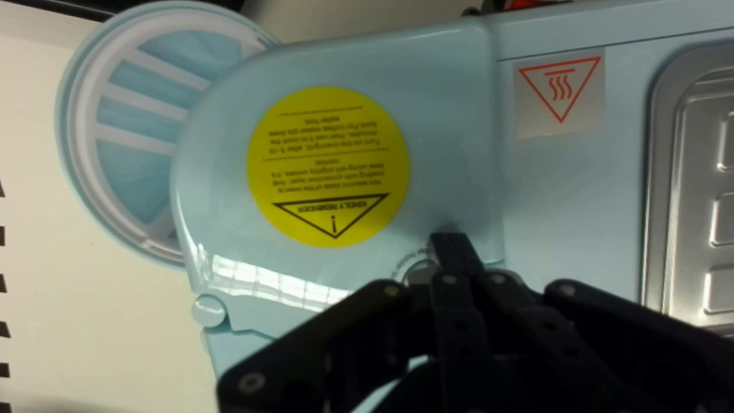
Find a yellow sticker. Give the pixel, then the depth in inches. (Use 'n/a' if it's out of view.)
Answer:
<330, 167>, 6.5 in
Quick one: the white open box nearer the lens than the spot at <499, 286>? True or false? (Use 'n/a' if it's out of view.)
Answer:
n/a
